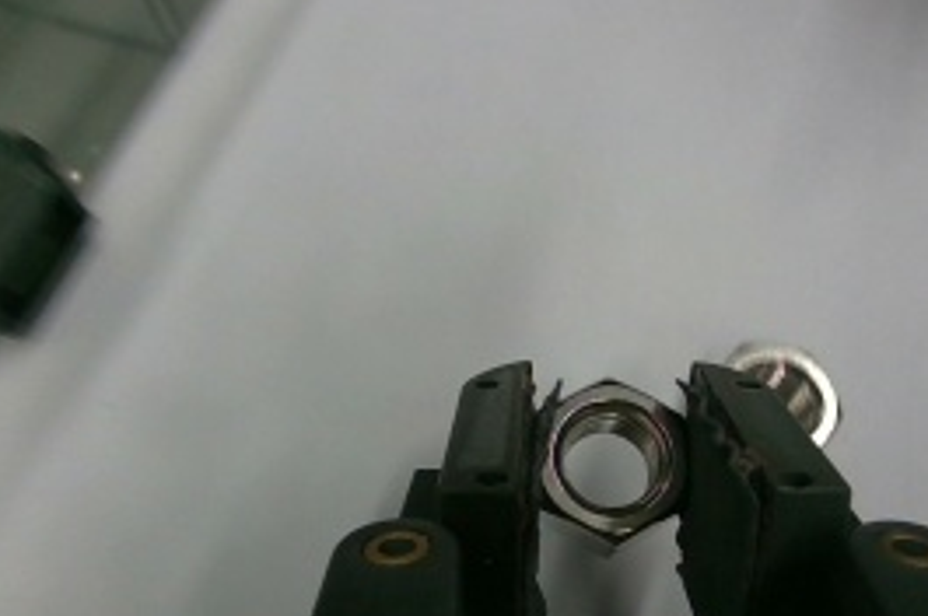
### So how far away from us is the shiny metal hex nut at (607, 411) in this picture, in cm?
11.0 cm.

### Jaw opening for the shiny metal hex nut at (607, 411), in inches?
0.8 in.

